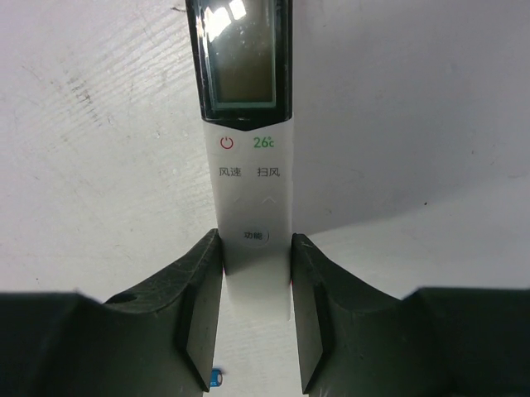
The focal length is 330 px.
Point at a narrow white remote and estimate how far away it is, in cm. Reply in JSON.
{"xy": [242, 37], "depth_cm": 8.9}
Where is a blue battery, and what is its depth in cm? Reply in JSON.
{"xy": [216, 380], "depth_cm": 23.0}
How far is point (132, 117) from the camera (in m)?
0.13
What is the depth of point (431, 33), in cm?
10.4
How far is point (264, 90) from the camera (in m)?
0.10
